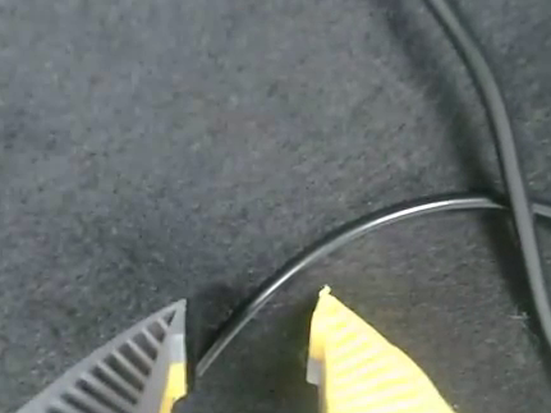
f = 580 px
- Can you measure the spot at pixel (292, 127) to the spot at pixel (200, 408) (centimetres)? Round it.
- Going straight from the spot at pixel (292, 127) to the spot at pixel (200, 408) covers 7 cm.
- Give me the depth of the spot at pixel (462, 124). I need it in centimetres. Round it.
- From where the picture was taken, the spot at pixel (462, 124) is about 12 cm away.
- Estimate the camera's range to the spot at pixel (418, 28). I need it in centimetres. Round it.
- The distance between the camera and the spot at pixel (418, 28) comes out to 11 cm.
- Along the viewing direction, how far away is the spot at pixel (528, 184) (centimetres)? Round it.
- The depth of the spot at pixel (528, 184) is 13 cm.
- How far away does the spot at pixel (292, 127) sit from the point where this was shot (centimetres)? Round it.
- The range from the camera to the spot at pixel (292, 127) is 12 cm.
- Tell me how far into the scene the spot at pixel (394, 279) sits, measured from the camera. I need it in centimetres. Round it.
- From the viewpoint of this photo, the spot at pixel (394, 279) is 13 cm away.
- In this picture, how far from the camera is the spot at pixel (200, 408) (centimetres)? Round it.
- The distance between the lens and the spot at pixel (200, 408) is 14 cm.
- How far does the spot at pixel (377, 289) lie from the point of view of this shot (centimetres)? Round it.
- Measured from the camera, the spot at pixel (377, 289) is 13 cm away.
